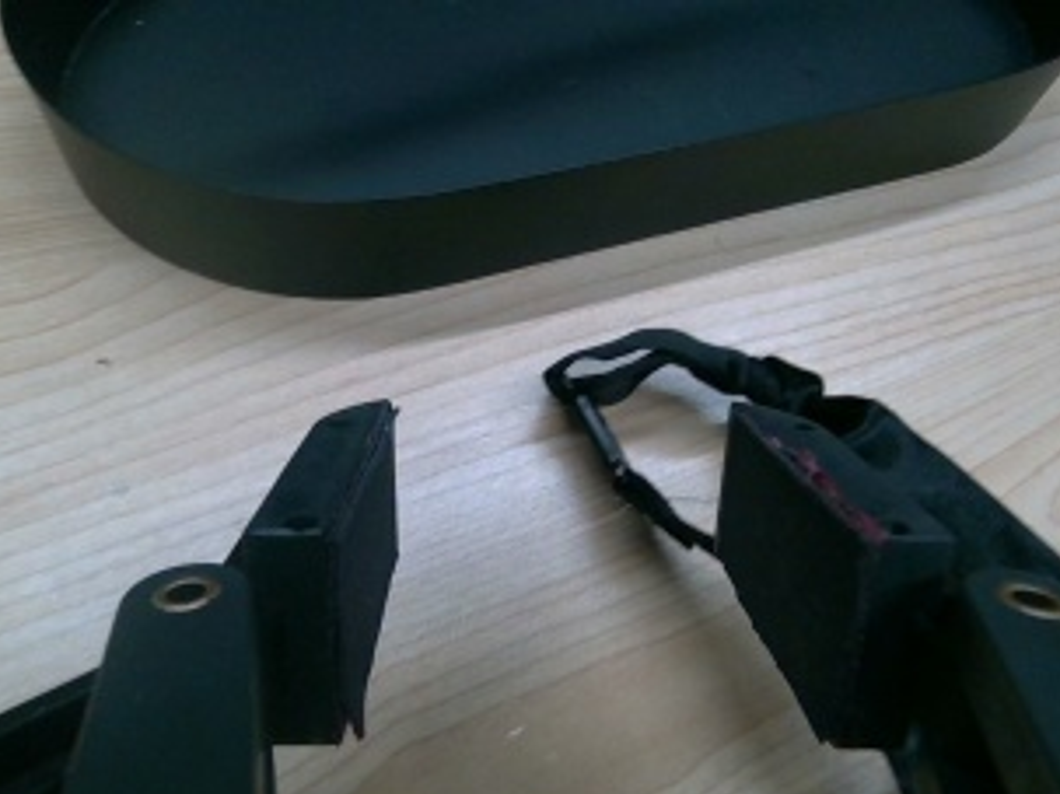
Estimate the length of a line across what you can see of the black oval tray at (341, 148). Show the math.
Physical size: about 23.4 cm
Opposite edges: (61, 148), (988, 148)
Size in the image = 988 - 61 = 927 px
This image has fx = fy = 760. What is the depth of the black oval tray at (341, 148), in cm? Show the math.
Distance from the camera = focal length * physical size / size in the image = 760 * 23.4 / 927 = 19.2 cm
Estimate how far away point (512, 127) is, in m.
0.202
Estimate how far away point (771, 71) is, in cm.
22.2
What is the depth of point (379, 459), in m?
0.093
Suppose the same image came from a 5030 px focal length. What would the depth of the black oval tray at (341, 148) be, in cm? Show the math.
Distance from the camera = focal length * physical size / size in the image = 5030 * 23.4 / 927 = 127.0 cm
